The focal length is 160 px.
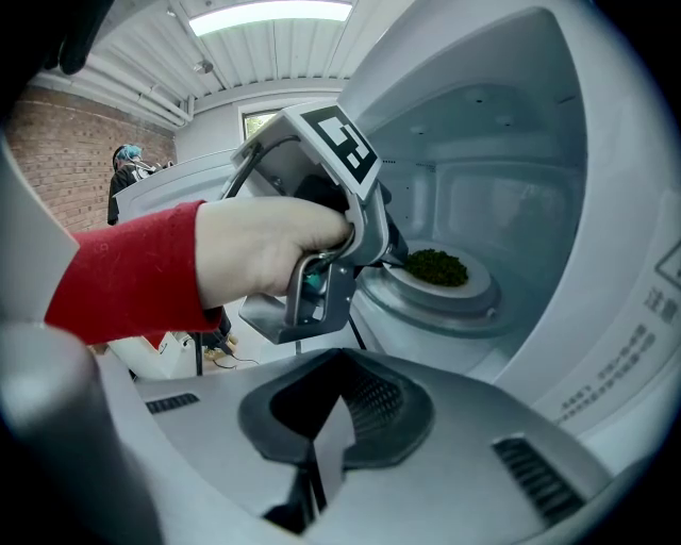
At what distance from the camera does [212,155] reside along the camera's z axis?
1.48m
